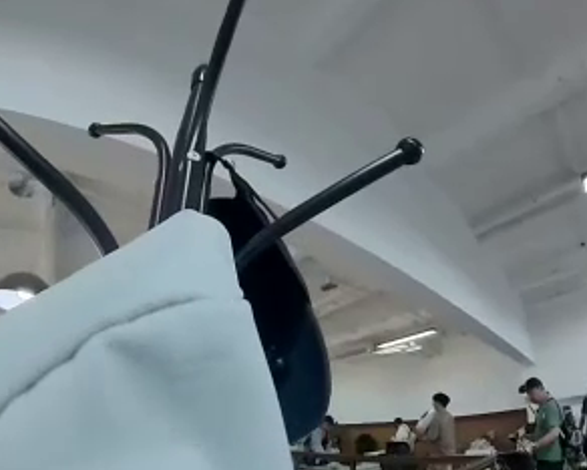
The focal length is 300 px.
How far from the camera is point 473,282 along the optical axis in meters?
2.142

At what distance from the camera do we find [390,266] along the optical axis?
1459mm

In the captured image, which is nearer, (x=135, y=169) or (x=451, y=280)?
(x=135, y=169)

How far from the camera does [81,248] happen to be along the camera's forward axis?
2421mm

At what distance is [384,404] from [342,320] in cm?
135.5

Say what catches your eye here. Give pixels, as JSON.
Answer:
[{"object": "pale fabric", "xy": [133, 440]}, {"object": "dark garment", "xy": [284, 318]}]

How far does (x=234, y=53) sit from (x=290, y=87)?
0.306m

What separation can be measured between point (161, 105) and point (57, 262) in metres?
2.440

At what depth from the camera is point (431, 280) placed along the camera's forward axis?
5.527ft

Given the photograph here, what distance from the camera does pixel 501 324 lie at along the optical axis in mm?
2351

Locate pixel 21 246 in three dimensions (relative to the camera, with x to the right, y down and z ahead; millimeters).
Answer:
(-2473, -77, 2210)

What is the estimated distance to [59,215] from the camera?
6.909ft

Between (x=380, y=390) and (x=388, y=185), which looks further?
(x=380, y=390)

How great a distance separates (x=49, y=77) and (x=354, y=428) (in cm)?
435.5

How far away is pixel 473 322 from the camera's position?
2026 millimetres

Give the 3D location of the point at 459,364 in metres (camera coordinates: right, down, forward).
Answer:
(2.112, 1.455, 3.398)

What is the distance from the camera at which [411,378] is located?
3.560 metres

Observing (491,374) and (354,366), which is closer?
(491,374)
